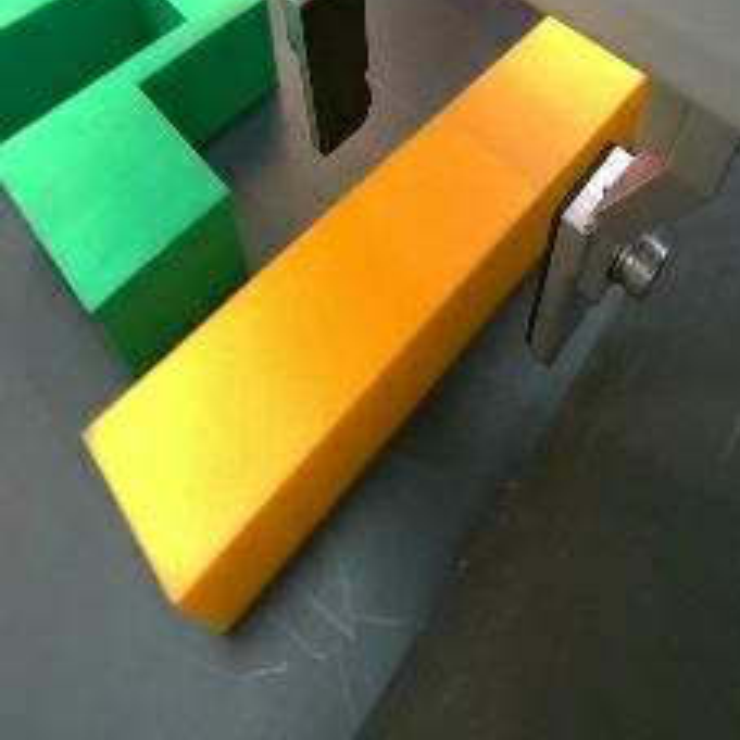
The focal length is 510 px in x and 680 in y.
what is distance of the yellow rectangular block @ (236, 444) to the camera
4.4 inches

